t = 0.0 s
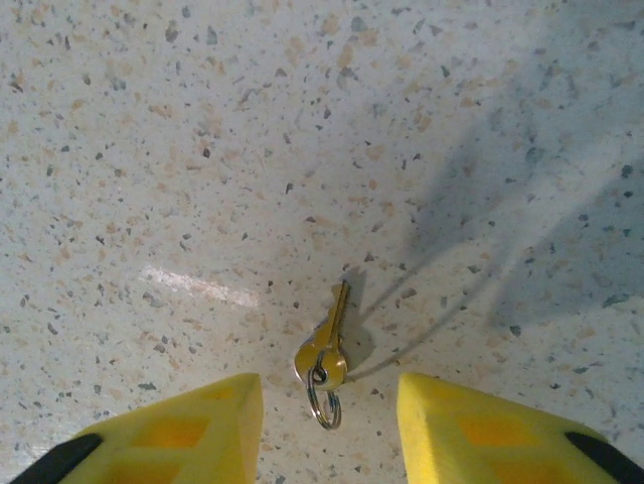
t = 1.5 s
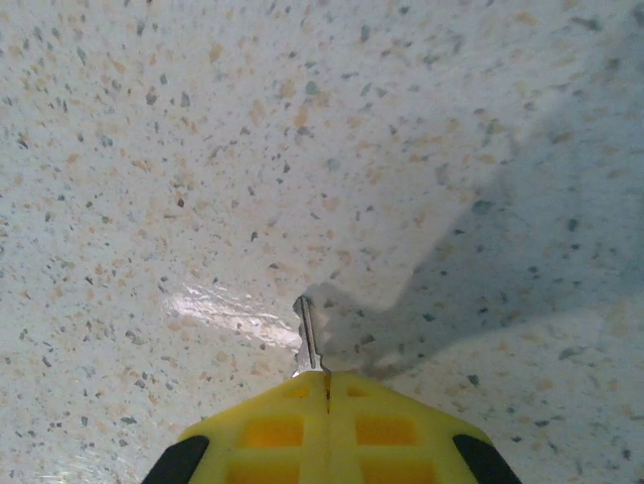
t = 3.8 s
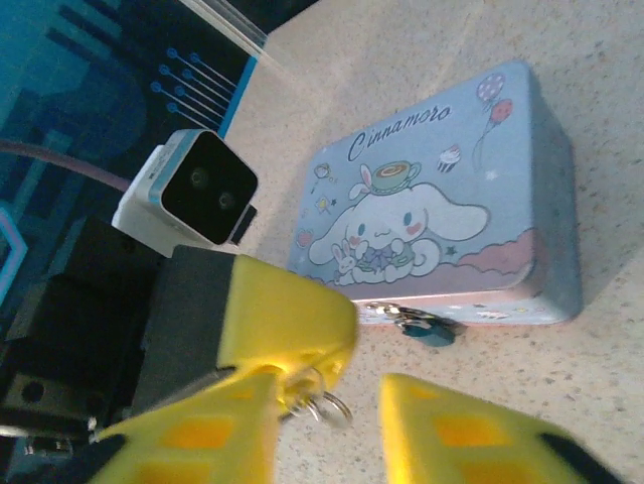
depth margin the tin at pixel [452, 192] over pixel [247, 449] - 15 centimetres
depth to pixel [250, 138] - 64 centimetres
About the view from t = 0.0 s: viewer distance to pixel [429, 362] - 10 centimetres
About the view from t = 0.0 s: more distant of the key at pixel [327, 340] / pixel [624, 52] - the key at pixel [327, 340]
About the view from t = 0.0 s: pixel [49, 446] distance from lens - 13 centimetres
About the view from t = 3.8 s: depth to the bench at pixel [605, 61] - 25 centimetres
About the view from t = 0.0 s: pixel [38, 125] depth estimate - 10 centimetres
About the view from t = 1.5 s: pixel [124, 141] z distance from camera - 10 centimetres
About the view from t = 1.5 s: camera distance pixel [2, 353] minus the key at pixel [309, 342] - 3 centimetres
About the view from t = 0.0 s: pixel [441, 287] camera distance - 9 centimetres
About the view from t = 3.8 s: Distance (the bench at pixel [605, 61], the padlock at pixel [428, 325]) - 20 centimetres
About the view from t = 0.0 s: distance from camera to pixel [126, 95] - 10 centimetres
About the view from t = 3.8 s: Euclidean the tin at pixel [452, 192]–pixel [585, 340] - 10 centimetres
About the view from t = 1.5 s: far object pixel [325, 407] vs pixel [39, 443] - pixel [39, 443]
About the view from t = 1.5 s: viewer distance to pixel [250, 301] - 10 centimetres
